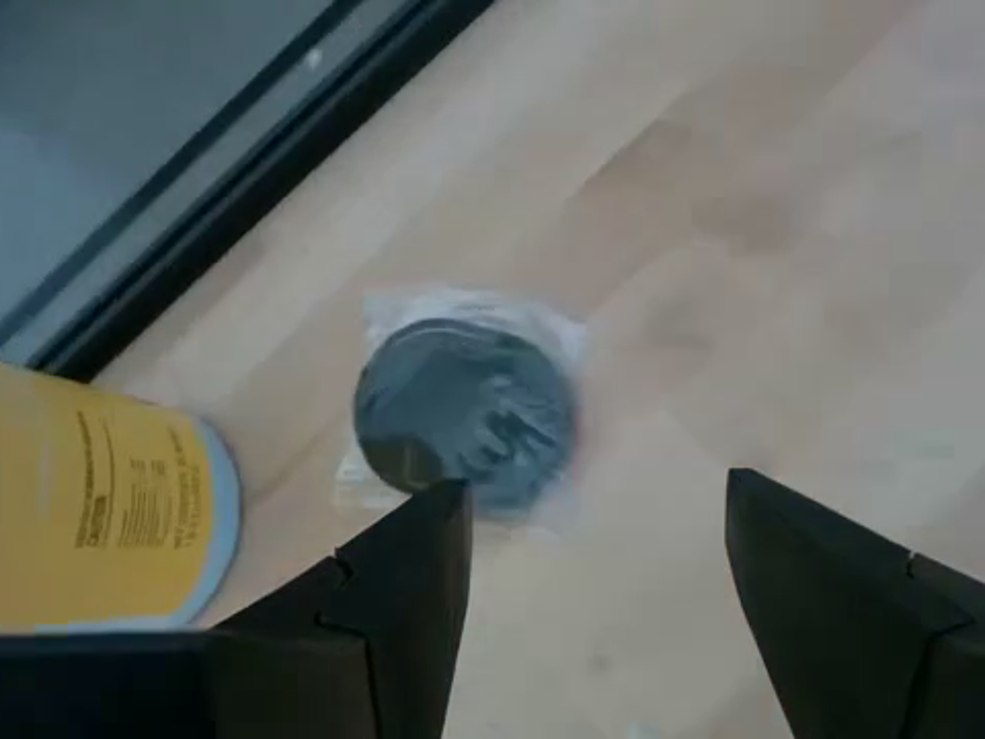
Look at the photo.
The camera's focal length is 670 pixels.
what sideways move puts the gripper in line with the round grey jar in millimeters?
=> 37mm left
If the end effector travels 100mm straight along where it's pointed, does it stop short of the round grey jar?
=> Yes
